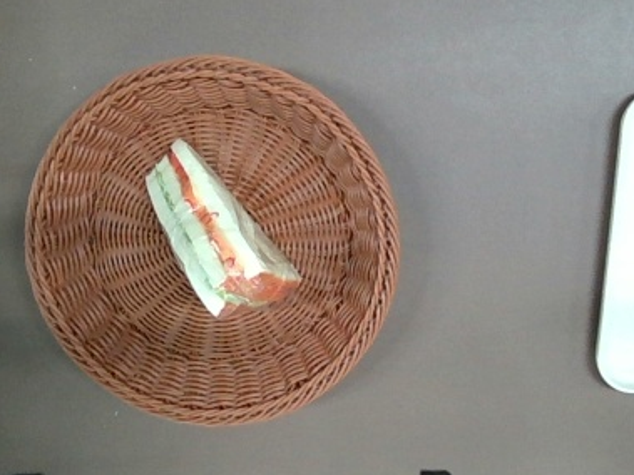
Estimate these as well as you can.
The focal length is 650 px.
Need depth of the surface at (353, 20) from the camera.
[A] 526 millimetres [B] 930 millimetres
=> A
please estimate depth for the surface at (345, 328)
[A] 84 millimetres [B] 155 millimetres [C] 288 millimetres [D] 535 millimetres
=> D
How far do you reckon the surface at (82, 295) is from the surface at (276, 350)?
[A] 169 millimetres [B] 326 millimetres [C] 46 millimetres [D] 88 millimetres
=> A
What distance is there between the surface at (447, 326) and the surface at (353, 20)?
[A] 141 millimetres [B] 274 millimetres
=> B
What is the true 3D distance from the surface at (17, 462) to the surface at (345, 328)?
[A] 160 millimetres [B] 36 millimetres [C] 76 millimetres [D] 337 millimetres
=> D
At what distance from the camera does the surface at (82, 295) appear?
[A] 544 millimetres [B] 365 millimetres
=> A
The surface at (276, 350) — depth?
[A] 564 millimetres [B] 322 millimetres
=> A
